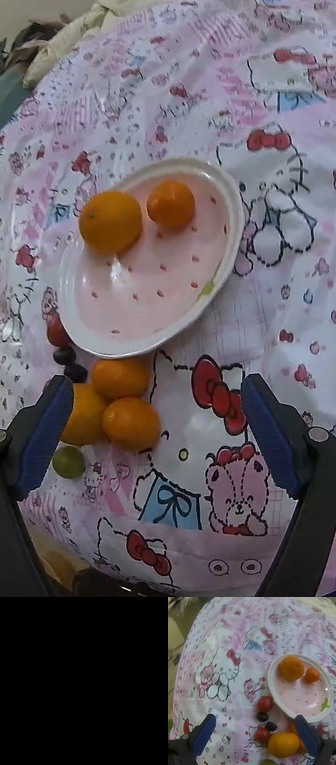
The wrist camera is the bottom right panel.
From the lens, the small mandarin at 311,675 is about 9in away.
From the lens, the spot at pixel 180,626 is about 23in away.
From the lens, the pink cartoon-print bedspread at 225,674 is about 9in away.
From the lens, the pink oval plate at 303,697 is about 9in away.
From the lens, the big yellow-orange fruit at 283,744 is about 6in away.
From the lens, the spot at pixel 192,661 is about 10in away.
